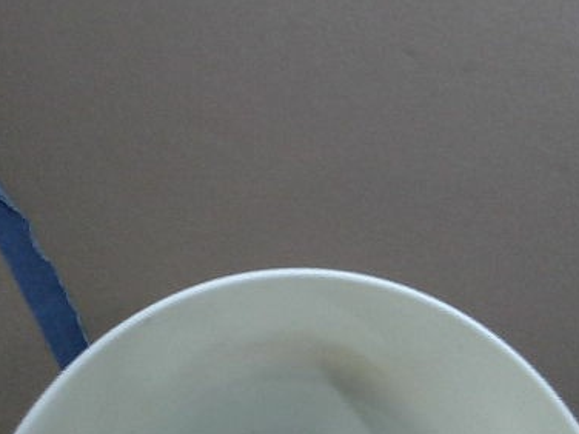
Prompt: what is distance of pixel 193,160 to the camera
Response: 20.4 cm.

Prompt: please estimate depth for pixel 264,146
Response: 20.7 cm.

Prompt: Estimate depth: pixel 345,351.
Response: 18.3 cm.

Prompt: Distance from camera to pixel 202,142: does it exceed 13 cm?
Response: Yep.

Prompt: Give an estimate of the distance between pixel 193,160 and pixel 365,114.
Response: 5.2 cm.

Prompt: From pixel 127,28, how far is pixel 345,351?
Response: 11.4 cm.

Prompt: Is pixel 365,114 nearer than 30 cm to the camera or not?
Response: Yep.

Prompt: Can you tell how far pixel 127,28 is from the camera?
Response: 21.3 cm.

